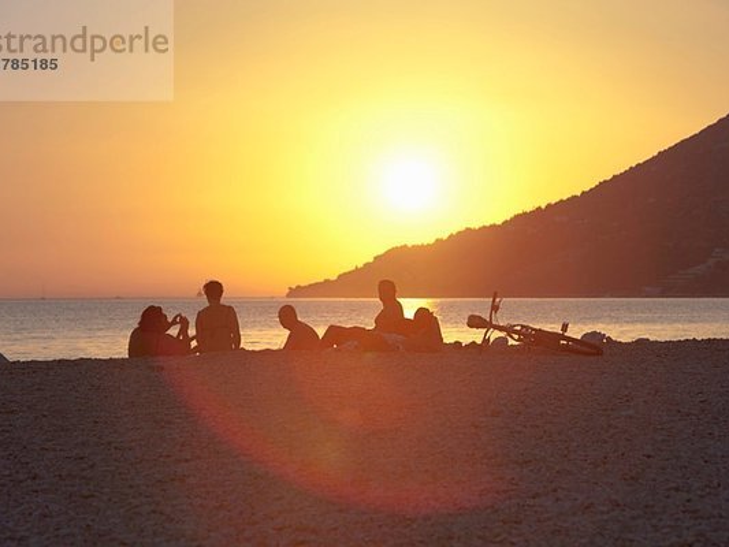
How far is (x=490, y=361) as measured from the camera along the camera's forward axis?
1715cm

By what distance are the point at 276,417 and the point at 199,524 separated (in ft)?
13.6

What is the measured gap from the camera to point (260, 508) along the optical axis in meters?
7.92

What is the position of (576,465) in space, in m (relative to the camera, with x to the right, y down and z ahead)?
(1.88, 1.71, 9.09)

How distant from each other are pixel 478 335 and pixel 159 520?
162 ft

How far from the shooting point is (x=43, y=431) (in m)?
10.8

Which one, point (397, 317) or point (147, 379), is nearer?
point (147, 379)

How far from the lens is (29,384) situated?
45.8 feet

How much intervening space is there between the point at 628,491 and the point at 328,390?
5.79 meters

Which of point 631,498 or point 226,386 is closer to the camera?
point 631,498

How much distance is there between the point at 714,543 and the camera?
6.86 m

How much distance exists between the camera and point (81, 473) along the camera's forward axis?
29.7ft

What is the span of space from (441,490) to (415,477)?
0.43 meters

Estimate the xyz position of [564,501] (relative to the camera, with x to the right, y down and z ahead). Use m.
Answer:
(1.55, 1.77, 7.96)

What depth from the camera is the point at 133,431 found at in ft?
35.6

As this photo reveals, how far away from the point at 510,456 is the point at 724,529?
8.64ft

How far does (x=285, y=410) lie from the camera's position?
12.1 m

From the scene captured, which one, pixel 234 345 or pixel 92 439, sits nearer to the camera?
pixel 92 439

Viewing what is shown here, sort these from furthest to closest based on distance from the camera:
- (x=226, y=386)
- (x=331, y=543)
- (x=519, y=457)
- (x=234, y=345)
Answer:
(x=234, y=345) → (x=226, y=386) → (x=519, y=457) → (x=331, y=543)

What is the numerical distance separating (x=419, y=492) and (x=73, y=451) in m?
3.62

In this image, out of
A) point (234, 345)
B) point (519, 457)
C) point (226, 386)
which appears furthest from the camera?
point (234, 345)

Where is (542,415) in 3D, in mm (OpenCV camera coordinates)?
(1994, 1588, 11499)

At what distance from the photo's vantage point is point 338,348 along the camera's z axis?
1882cm
